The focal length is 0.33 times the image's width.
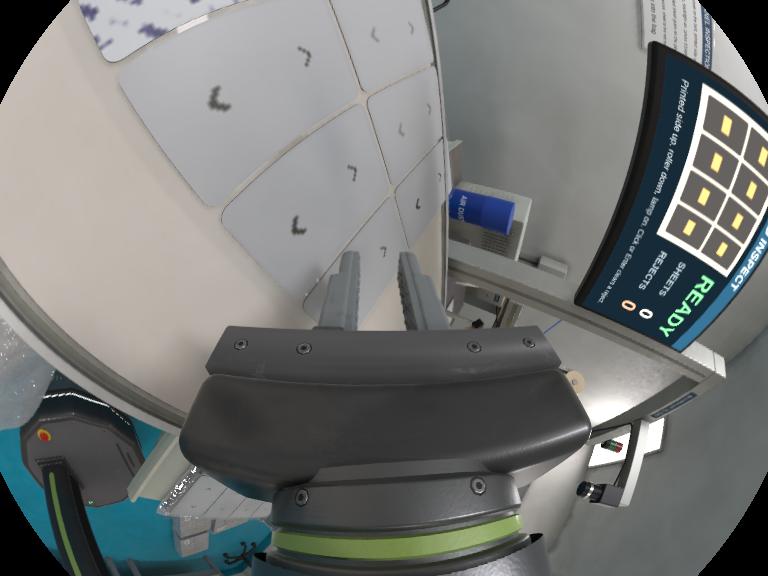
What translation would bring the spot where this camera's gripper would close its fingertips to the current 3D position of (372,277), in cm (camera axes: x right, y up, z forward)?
(-0.8, -0.5, 7.6)

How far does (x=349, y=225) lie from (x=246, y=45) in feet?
0.463

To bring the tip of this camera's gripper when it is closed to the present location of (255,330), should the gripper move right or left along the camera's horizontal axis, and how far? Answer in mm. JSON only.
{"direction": "left", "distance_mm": 38}

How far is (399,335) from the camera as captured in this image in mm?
77

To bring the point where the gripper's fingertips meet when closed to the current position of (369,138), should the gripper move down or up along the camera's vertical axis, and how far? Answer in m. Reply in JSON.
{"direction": "up", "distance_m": 0.095}

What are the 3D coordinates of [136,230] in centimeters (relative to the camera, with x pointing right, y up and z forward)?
(-10.4, 2.4, 7.0)

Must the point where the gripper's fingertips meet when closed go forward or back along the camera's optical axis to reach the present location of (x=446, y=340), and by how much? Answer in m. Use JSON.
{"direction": "back", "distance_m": 0.088}

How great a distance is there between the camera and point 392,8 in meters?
0.115

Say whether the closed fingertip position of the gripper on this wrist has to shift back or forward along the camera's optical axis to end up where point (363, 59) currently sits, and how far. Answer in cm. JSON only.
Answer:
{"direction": "back", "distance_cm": 3.7}

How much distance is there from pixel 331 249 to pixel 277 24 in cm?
15.3

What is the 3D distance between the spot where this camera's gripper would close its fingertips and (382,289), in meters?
0.102

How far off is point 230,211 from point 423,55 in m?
0.223

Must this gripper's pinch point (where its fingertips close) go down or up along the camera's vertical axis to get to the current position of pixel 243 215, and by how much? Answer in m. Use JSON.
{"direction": "up", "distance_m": 0.022}

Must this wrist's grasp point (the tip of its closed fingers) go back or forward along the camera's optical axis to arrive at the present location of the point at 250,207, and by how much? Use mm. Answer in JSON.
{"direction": "back", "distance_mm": 48}

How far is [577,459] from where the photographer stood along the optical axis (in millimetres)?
1830

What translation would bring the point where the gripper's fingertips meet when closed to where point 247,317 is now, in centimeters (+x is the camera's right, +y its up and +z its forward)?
(-7.9, -3.2, -2.5)

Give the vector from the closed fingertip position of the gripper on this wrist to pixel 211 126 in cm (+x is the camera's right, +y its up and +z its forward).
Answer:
(-7.4, 5.7, -8.3)

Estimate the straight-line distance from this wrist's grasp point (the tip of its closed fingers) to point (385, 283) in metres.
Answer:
0.102

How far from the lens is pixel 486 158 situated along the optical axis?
1008mm

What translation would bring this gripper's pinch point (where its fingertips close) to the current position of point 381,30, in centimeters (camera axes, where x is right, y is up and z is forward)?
(0.1, 17.7, -4.1)
